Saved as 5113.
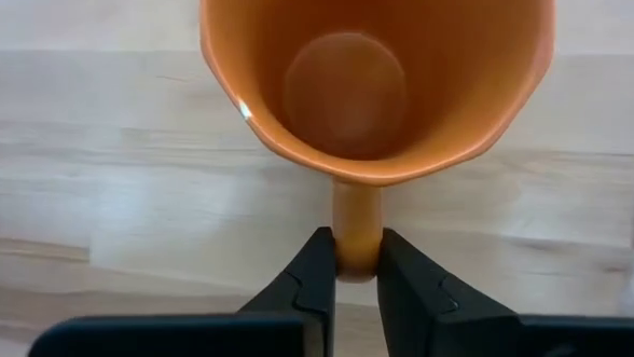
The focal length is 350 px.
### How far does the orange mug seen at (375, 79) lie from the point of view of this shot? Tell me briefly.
Approximately 0.129 metres.

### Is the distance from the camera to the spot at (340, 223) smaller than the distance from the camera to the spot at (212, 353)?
no

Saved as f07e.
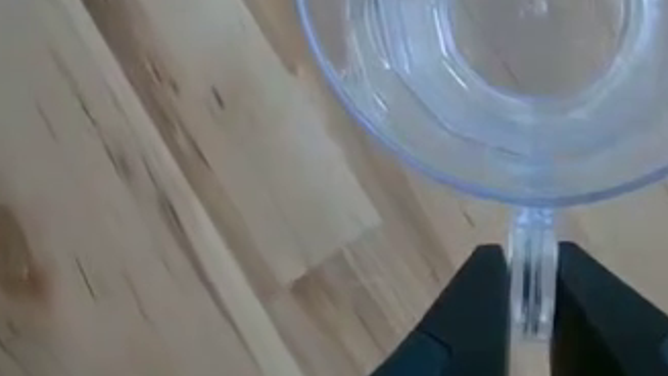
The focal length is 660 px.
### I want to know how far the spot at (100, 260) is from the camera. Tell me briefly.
Somewhere near 0.218 metres.

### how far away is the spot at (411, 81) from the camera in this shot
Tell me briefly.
Looks like 0.179 metres.

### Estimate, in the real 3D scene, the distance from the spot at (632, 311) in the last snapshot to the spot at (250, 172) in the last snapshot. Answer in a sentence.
It comes to 0.137 metres.

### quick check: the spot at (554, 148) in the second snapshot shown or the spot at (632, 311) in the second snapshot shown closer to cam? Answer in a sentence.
That's the spot at (632, 311) in the second snapshot shown.

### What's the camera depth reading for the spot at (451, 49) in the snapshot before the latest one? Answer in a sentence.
The depth is 0.105 metres.

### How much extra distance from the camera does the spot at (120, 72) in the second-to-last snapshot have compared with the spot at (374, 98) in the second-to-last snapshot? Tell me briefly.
0.094 metres more distance.

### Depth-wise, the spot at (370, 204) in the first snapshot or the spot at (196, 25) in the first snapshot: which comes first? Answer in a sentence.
The spot at (370, 204) in the first snapshot is closer to the camera.

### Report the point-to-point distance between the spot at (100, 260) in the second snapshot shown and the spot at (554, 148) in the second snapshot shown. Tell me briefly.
~0.140 metres

